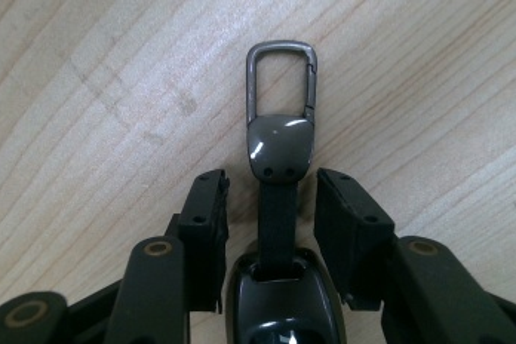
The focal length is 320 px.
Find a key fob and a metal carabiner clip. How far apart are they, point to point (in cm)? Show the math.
Key fob: at (285, 318), depth ≈ 8.2 cm
Metal carabiner clip: at (280, 134), depth ≈ 8.4 cm
Gap in the image plane ≈ 4.7 cm
Depth gap = 8.4 - 8.2 = 0.2 cm
Distance = √(gap in the image plane² + depth gap²) = √(4.7² + 0.2²) = 4.7 cm
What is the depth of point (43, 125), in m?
0.111
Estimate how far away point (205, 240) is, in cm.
7.2
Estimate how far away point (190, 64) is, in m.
0.103
